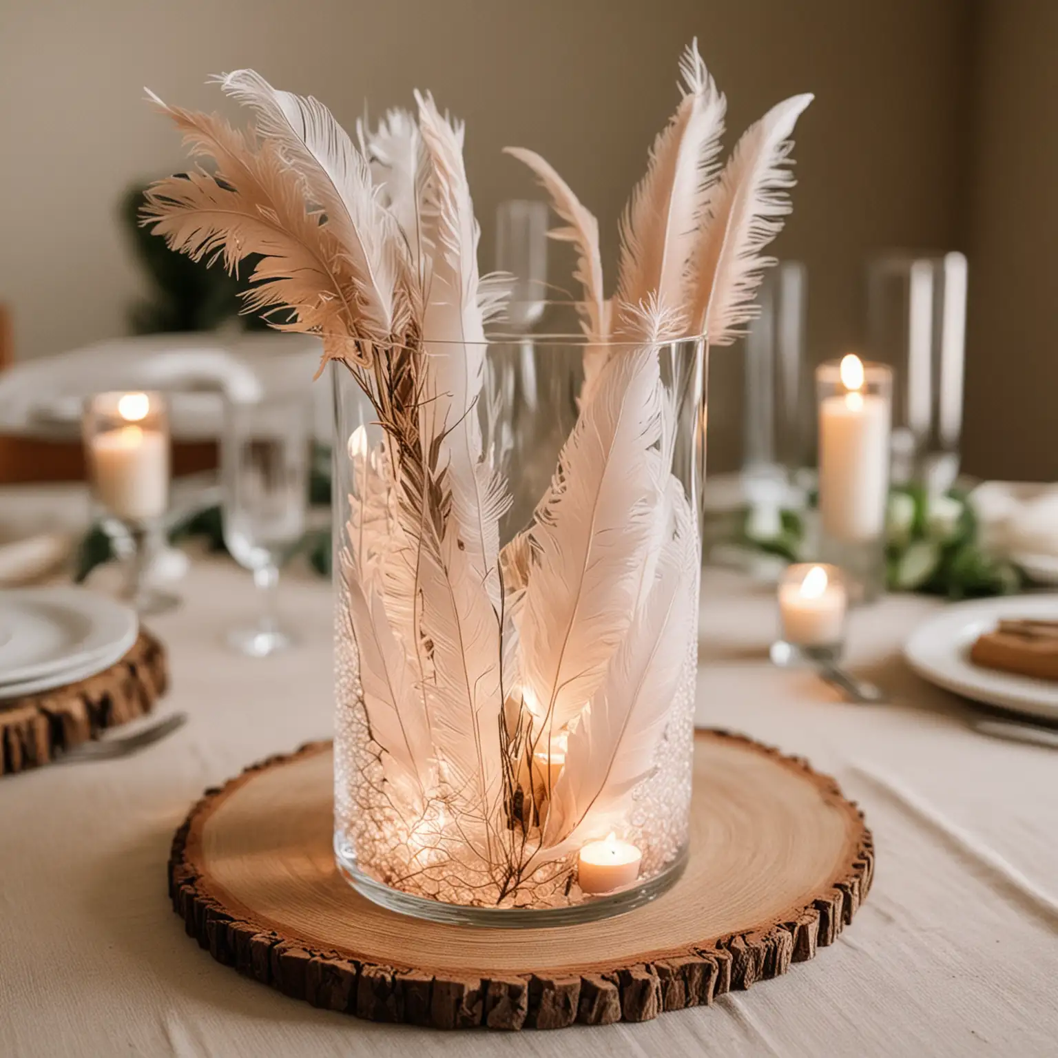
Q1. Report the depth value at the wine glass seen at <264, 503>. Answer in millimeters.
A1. About 1359mm.

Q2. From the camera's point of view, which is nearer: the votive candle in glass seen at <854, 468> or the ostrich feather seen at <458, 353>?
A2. I'd say the ostrich feather.

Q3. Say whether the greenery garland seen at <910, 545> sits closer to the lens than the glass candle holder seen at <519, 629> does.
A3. No

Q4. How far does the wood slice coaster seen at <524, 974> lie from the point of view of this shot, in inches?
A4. It's 34.2in away.

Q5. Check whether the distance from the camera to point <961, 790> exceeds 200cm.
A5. No

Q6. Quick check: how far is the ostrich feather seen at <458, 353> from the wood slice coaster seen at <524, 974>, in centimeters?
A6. Straight line: 27.0cm.

